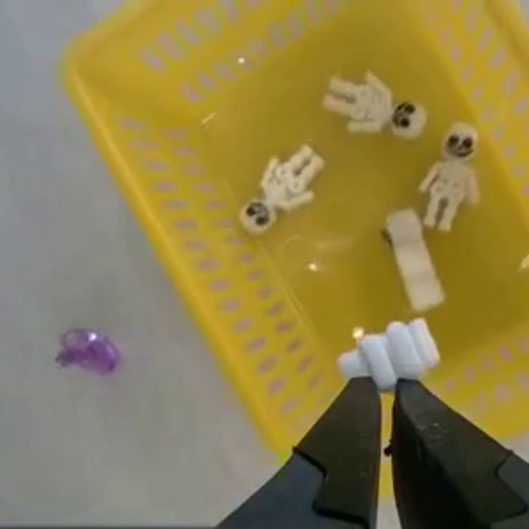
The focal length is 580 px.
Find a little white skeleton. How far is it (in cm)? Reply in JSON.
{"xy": [452, 178], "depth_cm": 18.9}
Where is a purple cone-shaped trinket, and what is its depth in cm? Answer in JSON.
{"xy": [90, 353], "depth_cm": 22.3}
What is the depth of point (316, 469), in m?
0.07
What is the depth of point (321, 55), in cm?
19.5
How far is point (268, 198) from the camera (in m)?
0.20
